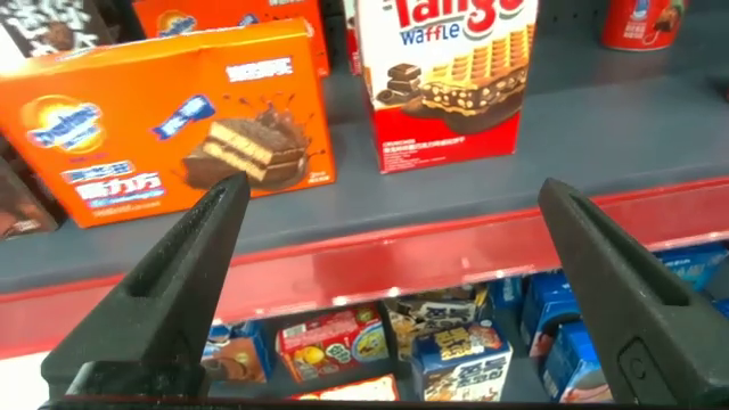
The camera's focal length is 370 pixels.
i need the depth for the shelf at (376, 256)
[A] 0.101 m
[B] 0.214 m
B
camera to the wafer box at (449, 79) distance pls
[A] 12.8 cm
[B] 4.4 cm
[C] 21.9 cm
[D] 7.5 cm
C
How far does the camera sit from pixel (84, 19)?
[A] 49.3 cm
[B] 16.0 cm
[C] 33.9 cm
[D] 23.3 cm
C
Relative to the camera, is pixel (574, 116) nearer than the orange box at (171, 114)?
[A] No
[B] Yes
A
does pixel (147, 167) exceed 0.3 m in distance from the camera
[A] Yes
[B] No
B
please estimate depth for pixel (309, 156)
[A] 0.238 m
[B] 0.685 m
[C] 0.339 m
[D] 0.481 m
A
